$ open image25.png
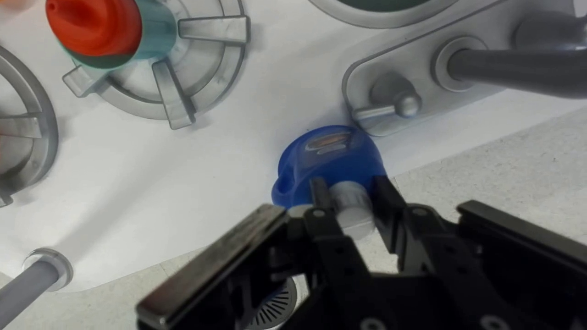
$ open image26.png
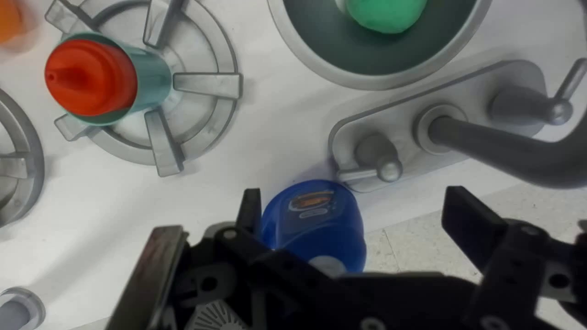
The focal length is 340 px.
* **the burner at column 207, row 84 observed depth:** 23.9 centimeters
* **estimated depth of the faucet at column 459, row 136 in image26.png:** 20.8 centimeters
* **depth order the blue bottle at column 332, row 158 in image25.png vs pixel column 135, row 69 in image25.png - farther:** pixel column 135, row 69 in image25.png
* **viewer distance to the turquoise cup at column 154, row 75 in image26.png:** 20.5 centimeters
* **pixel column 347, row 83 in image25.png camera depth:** 24.8 centimeters
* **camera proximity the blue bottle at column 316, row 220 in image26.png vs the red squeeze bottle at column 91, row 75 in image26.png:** the red squeeze bottle
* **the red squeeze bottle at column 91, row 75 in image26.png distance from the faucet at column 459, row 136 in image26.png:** 20.3 centimeters
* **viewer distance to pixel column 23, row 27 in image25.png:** 25.0 centimeters
